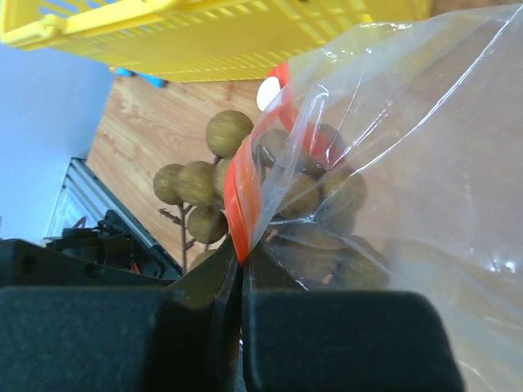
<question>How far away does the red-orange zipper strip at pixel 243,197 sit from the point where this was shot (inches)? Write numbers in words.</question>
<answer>Five inches</answer>
